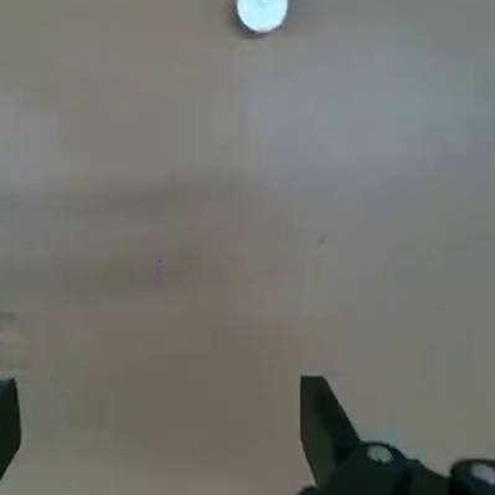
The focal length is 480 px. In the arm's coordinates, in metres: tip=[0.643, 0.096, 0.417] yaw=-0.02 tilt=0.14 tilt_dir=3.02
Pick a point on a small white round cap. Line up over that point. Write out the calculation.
Small white round cap: pixel (262, 6)
Spot straight below the gripper: (234, 224)
Error right in the picture ≈ 0.030 m
Error up in the picture ≈ 0.231 m
Picture right, in the arm's axes = (cos(yaw), sin(yaw)) = (cos(-0.02), sin(-0.02)) = (1.000, -0.020)
Picture up, in the arm's axes = (-sin(yaw), cos(yaw)) = (0.020, 1.000)
Move = error right * picture right + error up * picture up = 0.030 * (1.000, -0.020) + 0.231 * (0.020, 1.000) = (0.035, 0.230) m
Goal = tip + move = (0.643, 0.096) + (0.035, 0.230) = (0.678, 0.326) m
Distance to move = sqrt(0.035^2 + 0.230^2) = 0.233 m
Already lined up (within 0.02 m)? 0.233 >= 0.02, so no
